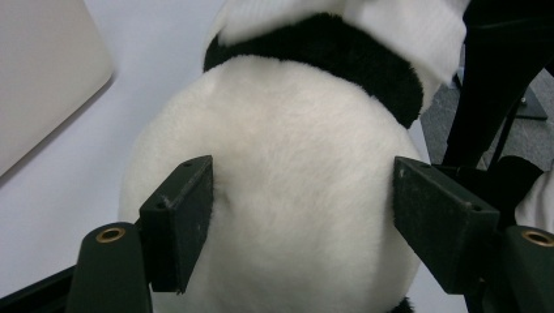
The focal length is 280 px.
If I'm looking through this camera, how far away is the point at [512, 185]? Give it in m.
0.317 metres
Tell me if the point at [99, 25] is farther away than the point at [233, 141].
yes
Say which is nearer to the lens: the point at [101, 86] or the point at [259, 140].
the point at [259, 140]
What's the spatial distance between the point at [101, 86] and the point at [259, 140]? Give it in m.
0.232 metres
